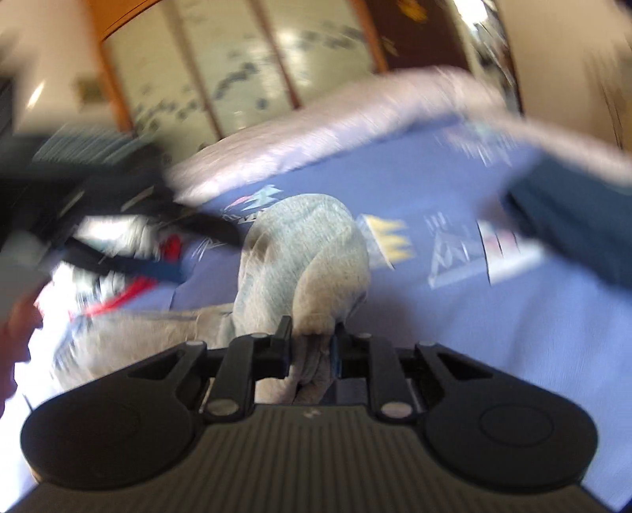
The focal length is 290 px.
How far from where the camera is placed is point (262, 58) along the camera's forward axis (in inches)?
69.56

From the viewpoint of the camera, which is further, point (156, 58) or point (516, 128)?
point (156, 58)

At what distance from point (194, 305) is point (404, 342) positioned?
289mm

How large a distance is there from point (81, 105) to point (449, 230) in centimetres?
235.1

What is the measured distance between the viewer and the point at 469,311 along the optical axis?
22.6 centimetres

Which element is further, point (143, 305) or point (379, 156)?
point (379, 156)

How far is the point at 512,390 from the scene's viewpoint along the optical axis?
0.177ft

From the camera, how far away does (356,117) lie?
766 mm

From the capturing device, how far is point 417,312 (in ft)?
0.814

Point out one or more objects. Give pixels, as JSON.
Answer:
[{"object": "grey pants", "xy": [309, 252]}]

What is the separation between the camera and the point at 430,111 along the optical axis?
742 millimetres

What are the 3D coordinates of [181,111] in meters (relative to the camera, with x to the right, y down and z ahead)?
(-1.003, -1.104, 1.939)

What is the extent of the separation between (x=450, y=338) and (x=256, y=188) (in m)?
0.666

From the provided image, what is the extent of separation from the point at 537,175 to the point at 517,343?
17.6 cm

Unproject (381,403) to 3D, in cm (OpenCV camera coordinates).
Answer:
(1.6, 3.3, 5.9)

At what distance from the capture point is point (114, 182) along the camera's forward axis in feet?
0.310

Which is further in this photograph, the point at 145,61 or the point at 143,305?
the point at 145,61

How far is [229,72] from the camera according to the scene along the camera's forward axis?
1.811 metres
